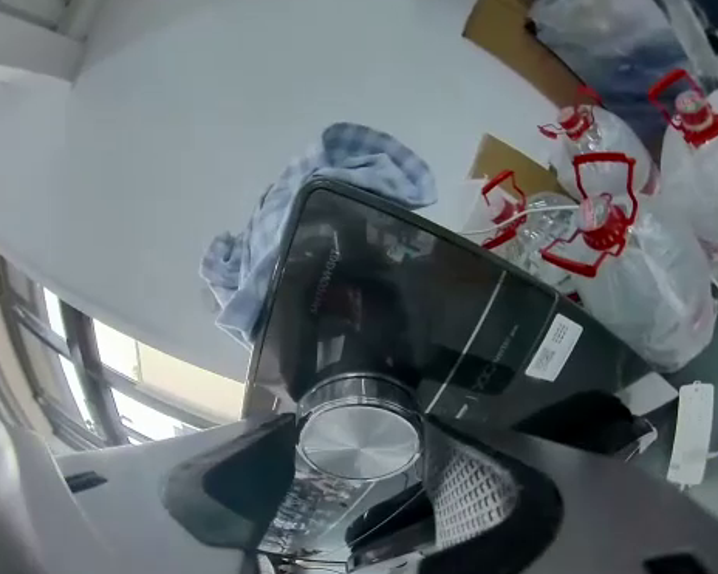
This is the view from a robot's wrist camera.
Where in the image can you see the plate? not in the image
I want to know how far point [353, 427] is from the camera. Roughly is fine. 0.10 m
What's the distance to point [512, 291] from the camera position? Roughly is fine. 0.10 m
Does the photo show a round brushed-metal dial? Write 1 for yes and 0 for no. 1
